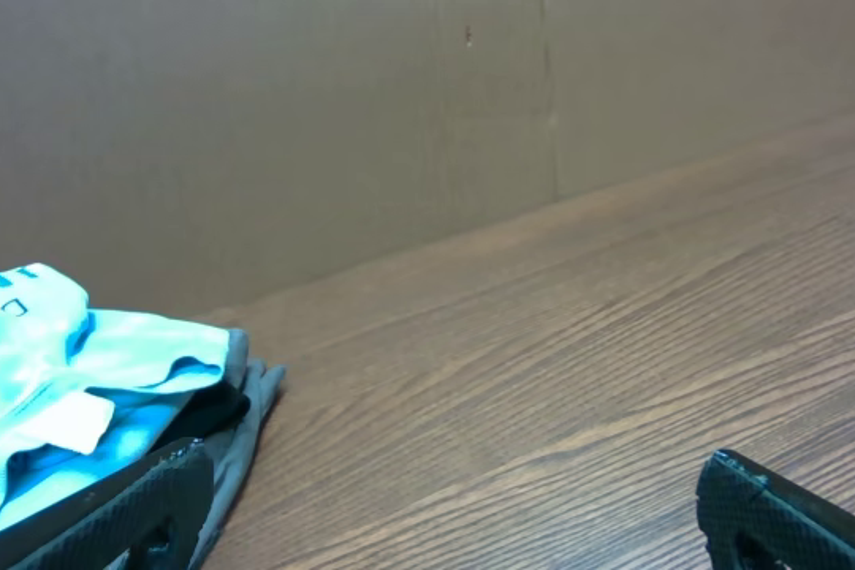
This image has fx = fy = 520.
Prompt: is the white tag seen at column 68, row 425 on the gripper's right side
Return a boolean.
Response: false

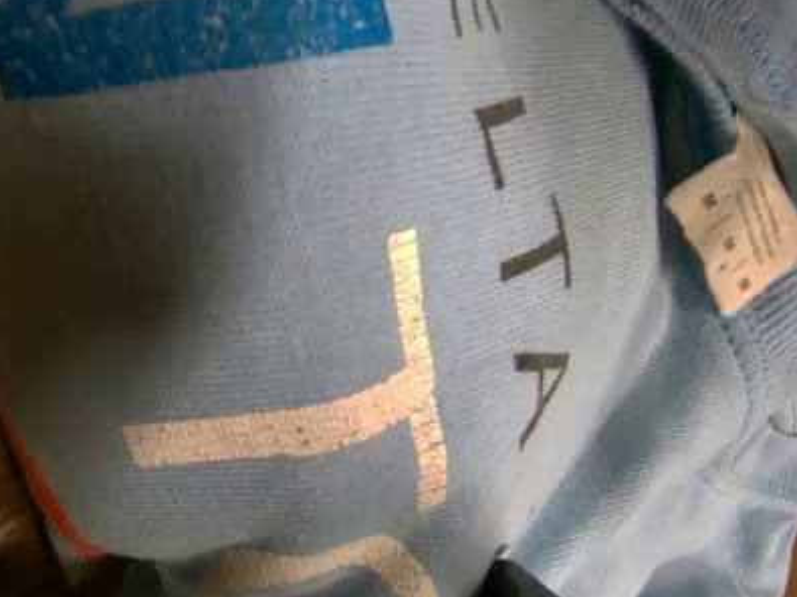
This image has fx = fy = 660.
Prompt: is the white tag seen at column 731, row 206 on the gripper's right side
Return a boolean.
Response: true

